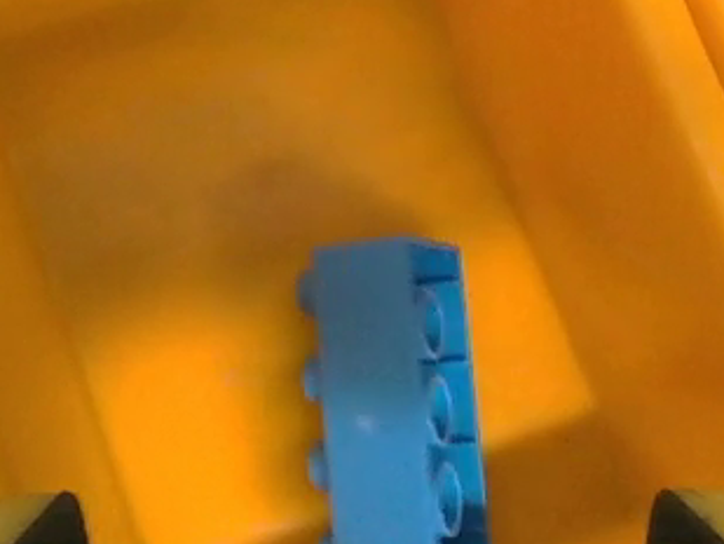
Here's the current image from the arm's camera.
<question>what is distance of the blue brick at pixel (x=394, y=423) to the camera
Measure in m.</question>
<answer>0.16</answer>
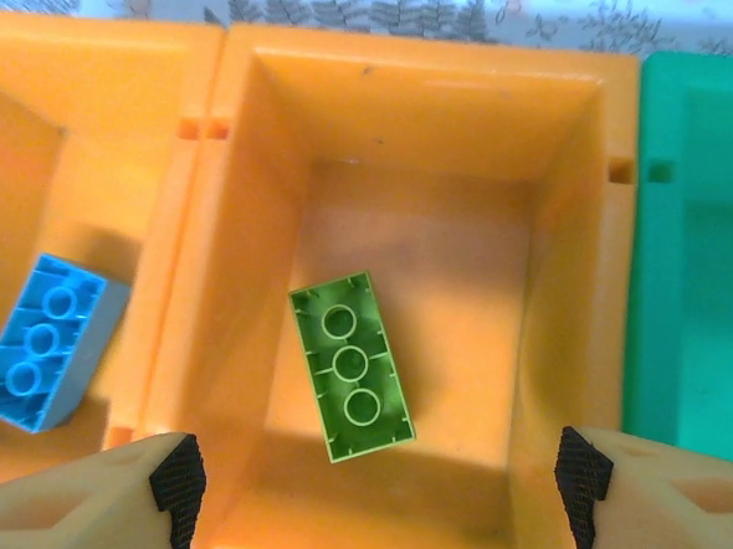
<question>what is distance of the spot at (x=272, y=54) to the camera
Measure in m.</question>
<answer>0.14</answer>
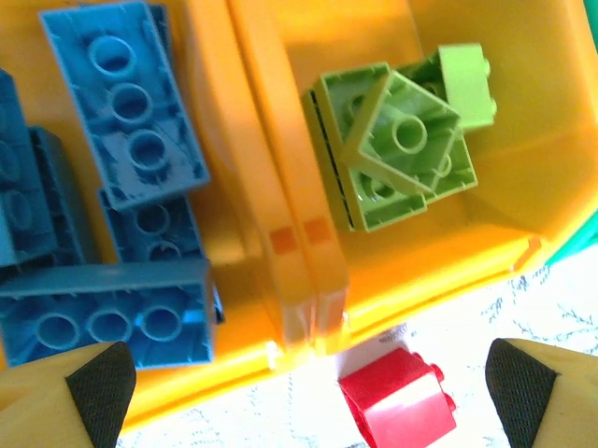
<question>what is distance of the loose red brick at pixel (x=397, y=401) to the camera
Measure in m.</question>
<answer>0.16</answer>
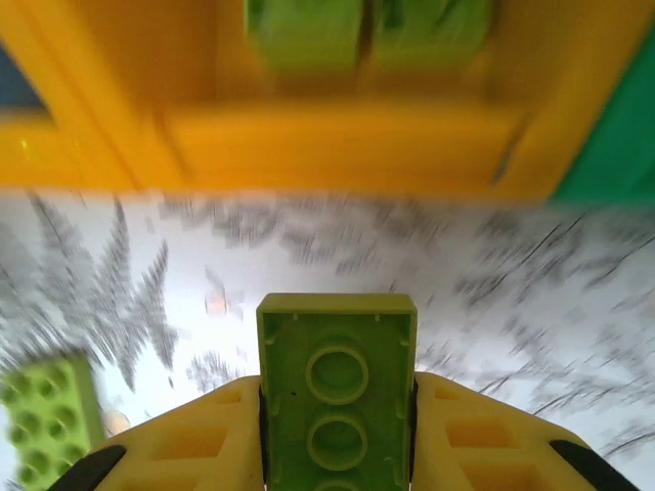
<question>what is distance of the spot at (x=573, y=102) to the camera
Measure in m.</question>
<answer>0.09</answer>
